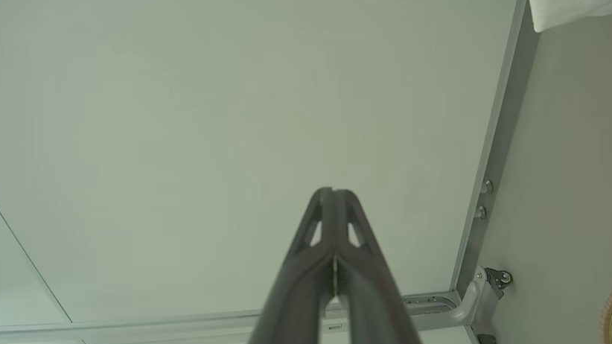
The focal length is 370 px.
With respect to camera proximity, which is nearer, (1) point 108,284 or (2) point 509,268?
(2) point 509,268

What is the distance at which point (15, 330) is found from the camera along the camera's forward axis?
1101mm

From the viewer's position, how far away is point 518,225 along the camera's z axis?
84.8 centimetres

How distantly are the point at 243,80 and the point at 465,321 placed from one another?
852 millimetres

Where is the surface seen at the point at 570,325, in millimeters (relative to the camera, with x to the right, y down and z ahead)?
(522, 303, 688)

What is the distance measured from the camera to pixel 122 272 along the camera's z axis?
3.330 ft

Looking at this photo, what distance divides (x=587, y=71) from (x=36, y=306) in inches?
57.29

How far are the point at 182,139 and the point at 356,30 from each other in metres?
0.432

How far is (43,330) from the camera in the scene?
1.102 m

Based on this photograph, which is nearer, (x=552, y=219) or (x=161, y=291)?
(x=552, y=219)

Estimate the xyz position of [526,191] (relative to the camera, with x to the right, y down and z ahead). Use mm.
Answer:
(504, 45, 807)

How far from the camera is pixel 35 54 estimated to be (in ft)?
2.300

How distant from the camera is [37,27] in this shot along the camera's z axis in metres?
0.676

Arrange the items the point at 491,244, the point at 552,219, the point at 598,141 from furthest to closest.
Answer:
the point at 491,244 → the point at 552,219 → the point at 598,141

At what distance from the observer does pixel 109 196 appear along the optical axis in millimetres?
877

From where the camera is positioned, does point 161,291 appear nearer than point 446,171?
No

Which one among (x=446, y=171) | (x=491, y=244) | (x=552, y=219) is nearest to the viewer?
(x=552, y=219)

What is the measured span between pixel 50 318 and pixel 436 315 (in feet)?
3.689

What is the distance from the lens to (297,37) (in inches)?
27.60

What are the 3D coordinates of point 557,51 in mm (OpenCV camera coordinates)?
(483, -232, 670)

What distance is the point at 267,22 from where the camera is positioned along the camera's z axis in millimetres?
687

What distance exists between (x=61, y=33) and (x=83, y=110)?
15.4 cm

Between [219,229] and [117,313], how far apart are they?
0.465m
